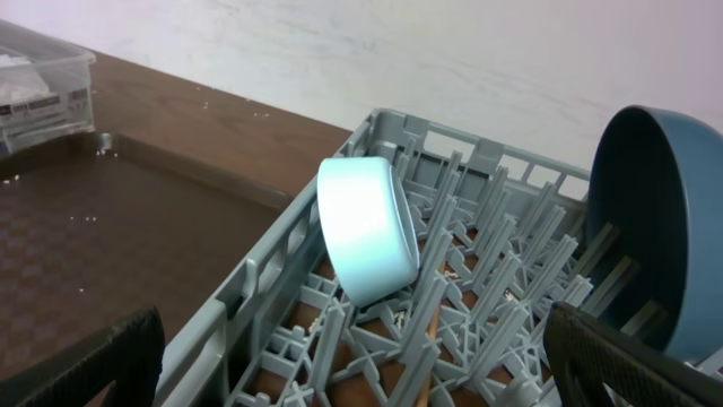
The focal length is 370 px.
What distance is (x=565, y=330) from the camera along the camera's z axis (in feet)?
0.273

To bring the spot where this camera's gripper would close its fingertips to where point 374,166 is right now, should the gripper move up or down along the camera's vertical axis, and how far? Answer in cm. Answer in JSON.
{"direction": "up", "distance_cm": 6.0}

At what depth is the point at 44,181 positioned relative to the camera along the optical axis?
0.361m

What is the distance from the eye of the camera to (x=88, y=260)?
0.295 m

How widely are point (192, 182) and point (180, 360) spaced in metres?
0.297

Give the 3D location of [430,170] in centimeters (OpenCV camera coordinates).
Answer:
(9.6, -4.1, 48.6)

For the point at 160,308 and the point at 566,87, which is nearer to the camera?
the point at 160,308

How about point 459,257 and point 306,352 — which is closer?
point 306,352

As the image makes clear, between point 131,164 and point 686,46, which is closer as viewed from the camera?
point 131,164

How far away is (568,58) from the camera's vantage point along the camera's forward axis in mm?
499

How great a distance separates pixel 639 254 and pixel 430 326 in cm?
20.2

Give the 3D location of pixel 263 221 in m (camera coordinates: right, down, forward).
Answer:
(-0.099, 0.020, 0.384)

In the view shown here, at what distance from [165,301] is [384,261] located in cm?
17.4

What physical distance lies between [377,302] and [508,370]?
0.378 ft

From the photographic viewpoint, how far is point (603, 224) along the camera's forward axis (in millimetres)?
377

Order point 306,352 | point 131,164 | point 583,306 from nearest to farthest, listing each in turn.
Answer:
point 306,352 → point 583,306 → point 131,164

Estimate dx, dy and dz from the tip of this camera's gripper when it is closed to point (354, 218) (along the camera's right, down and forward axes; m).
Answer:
(-0.002, -0.024, 0.142)

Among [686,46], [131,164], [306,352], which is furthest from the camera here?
[686,46]

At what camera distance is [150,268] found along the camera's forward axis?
0.302m

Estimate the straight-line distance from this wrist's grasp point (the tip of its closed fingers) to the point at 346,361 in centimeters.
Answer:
19.1

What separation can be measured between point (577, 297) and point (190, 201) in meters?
0.365

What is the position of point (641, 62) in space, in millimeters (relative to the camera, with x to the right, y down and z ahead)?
(375, -184, 481)

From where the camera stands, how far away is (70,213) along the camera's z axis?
33.4 cm

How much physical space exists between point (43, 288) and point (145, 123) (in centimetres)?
29.7

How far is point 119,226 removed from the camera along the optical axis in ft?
1.090

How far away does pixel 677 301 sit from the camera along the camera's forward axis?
245 mm

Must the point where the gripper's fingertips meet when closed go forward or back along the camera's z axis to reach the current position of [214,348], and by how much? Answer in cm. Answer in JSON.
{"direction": "forward", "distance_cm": 8.4}
